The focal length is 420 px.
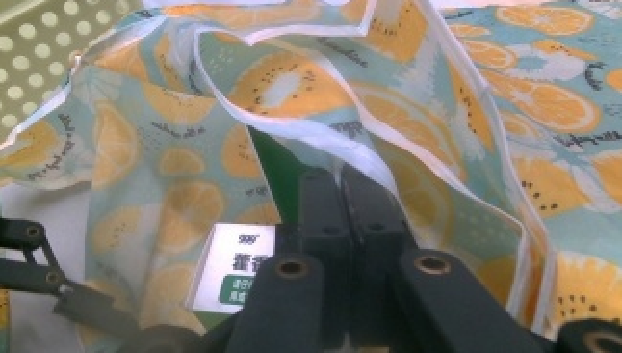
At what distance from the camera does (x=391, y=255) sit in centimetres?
7.9

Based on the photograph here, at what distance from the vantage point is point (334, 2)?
0.342 meters

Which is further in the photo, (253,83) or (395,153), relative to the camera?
(253,83)

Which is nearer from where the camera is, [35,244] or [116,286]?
[35,244]

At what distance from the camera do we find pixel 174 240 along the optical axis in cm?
22.5

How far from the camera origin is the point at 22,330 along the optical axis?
210 millimetres

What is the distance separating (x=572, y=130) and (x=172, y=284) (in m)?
0.229

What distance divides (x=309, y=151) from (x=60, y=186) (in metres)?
0.203

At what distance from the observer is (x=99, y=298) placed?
0.186m

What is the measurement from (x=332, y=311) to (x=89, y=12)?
0.275 meters

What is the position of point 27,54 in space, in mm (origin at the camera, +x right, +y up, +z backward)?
(-178, 76, -255)

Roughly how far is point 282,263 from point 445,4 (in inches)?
13.34

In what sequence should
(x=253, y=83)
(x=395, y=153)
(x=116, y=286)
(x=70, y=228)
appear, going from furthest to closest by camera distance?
1. (x=70, y=228)
2. (x=116, y=286)
3. (x=253, y=83)
4. (x=395, y=153)

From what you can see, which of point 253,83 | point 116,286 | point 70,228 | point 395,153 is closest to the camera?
point 395,153

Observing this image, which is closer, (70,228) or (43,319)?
(43,319)

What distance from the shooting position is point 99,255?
0.722 feet

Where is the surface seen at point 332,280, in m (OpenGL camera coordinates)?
(0.004, -0.020, -0.079)

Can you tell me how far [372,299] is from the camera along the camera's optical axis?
7.9 cm

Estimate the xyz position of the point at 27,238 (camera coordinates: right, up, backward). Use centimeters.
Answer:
(-12.5, -2.7, -17.9)

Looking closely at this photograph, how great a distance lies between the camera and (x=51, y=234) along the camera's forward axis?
0.241 m

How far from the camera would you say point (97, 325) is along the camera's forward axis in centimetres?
18.3

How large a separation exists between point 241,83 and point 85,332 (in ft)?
0.486

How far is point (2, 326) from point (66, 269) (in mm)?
40
